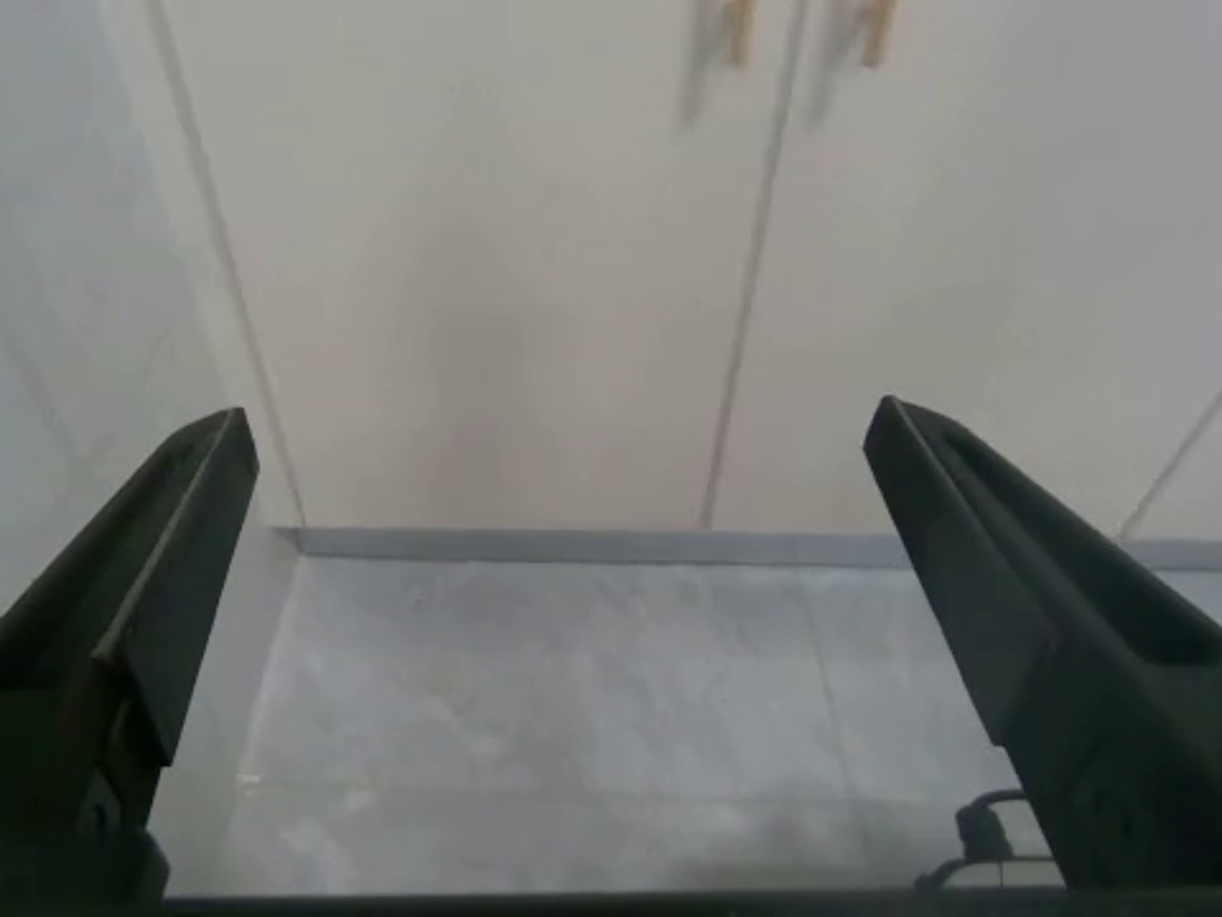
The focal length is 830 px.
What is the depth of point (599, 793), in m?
0.722
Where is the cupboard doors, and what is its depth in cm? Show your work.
Pixel: (507, 230)
Opposite edges: (240, 264), (747, 264)
Span in pixels = 747 - 240 = 507 px
True span ≈ 36.3 cm
Depth = focal length · true span / span in pixels = 830 · 36.3 / 507 = 59.4 cm
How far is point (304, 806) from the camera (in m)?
0.720
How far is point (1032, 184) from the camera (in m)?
0.544
